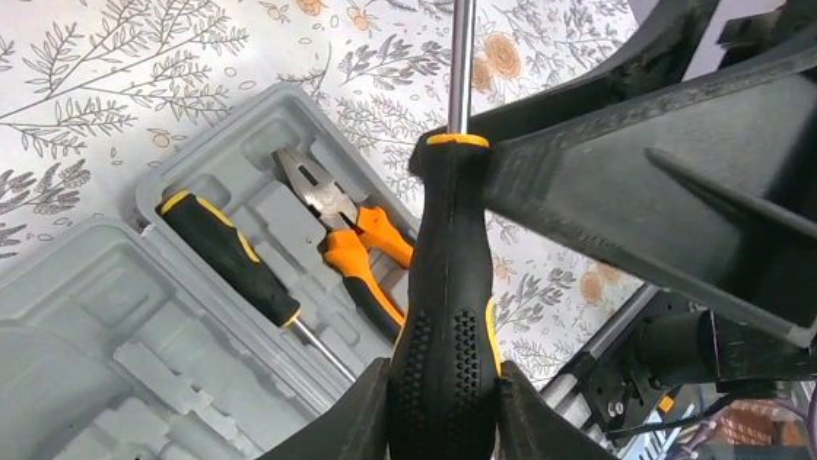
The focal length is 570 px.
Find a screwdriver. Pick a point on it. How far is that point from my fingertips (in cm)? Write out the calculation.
Where the fingertips would meet: at (442, 372), depth: about 14.9 cm
Screwdriver: at (188, 213), depth: about 27.1 cm
Forward = object depth - fingertip depth = 27.1 - 14.9 = 12.2 cm
Right of the fingertips: about -12.5 cm
Down from the fingertips: about -6.0 cm
Straight-line distance = sqrt(forward^2 + right^2 + down^2) = sqrt(12.2^2 + (-12.5)^2 + (-6.0)^2) = 18.5 cm
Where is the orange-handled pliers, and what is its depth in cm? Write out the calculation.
Location: (358, 228)
Edges: (324, 252), (383, 209)
Apparent span = sqrt((383 - 324)^2 + (252 - 209)^2) = 73 px
Real span: about 4.4 cm
Distance = focal length * real span / apparent span = 570 * 4.4 / 73 = 34.4 cm
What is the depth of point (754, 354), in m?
0.406
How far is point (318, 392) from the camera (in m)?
0.303
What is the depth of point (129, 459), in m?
0.252
